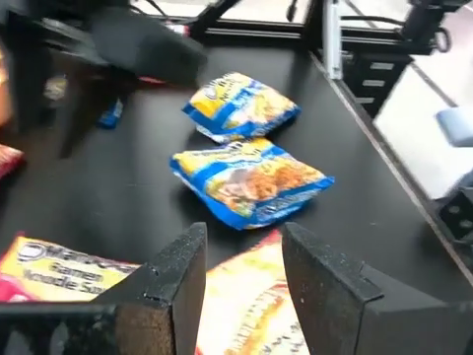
Relative to the hand, does the blue-yellow noodle packet seen at x=254, y=185 fall on the left or right?
right
Determine the axial distance between the fingertips and the blue-yellow noodle packet seen at x=254, y=185. Report lengths in cm. No need to be exact.
19 centimeters
